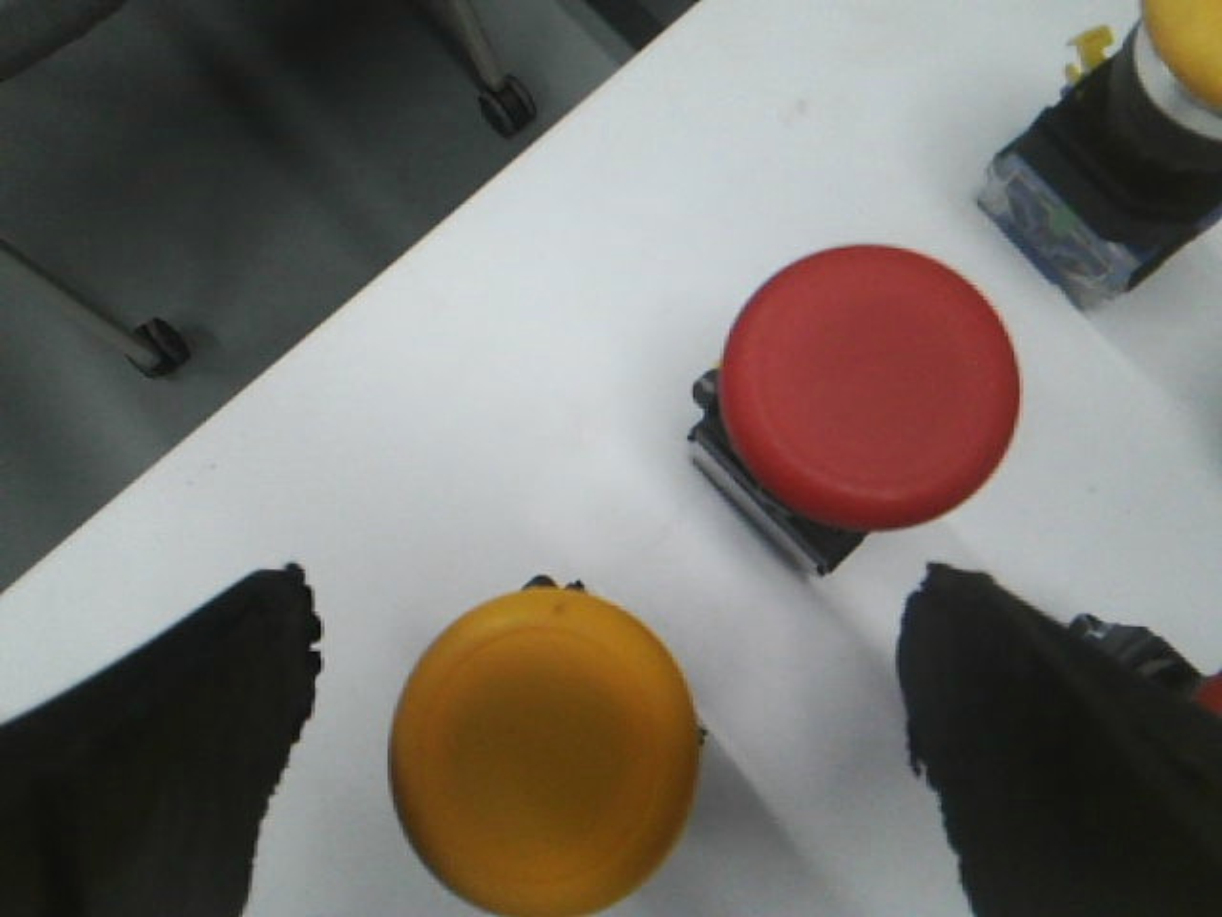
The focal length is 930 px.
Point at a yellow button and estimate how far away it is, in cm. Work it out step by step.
Pixel: (545, 749)
Edges: (390, 752), (697, 752)
Apparent size = 697 - 390 = 307 px
Real size: about 3.9 cm
Depth = focal length * real size / apparent size = 930 * 3.9 / 307 = 11.8 cm
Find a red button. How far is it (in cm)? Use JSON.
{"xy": [867, 390], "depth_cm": 12.8}
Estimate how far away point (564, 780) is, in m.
0.114
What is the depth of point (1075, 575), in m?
0.204
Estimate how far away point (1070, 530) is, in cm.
20.7
